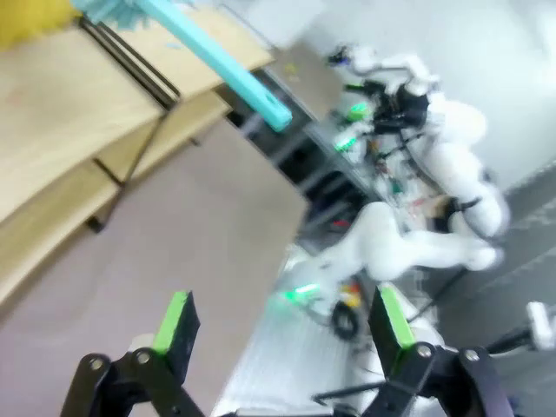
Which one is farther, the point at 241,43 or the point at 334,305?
the point at 334,305

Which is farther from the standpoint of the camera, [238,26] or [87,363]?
[238,26]

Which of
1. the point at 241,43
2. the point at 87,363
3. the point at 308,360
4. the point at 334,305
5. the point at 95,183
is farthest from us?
the point at 334,305

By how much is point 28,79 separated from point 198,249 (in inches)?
21.10

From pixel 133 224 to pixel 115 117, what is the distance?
37.3cm

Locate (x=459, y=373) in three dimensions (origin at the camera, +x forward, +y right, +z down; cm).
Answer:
(8.4, 6.1, 5.4)

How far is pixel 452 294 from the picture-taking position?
2.964 m

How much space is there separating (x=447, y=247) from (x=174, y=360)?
96.5 cm

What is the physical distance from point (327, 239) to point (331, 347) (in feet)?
5.700

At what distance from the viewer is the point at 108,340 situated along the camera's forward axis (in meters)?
0.475

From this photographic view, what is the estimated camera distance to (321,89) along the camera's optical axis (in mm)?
2184

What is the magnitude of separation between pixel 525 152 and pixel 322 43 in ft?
8.784

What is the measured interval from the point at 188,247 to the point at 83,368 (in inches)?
24.89

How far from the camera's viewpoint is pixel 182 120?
0.643m

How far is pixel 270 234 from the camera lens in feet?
2.992

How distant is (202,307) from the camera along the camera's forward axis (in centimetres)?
64.9

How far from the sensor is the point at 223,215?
0.821 m

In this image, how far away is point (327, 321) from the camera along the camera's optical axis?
3.596 ft

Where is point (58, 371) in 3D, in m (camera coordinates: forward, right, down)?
(0.383, -0.361, 0.260)

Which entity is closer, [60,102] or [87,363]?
[87,363]

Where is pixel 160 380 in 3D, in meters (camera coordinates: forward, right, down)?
(0.084, -0.036, 0.052)

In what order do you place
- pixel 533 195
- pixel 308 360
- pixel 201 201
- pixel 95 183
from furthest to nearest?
pixel 533 195, pixel 308 360, pixel 201 201, pixel 95 183

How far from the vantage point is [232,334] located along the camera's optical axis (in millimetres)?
666
